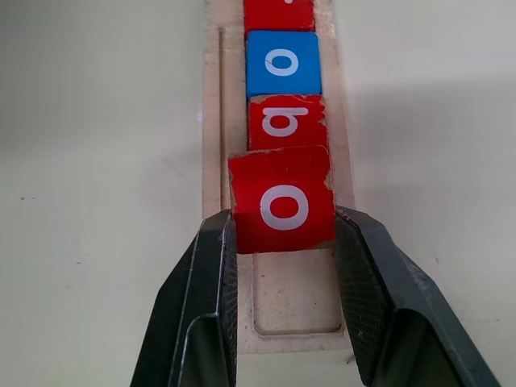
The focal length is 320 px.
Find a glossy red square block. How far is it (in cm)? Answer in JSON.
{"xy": [284, 205], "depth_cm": 9.4}
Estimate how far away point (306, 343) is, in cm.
11.7
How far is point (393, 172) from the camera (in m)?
0.135
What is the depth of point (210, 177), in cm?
13.4
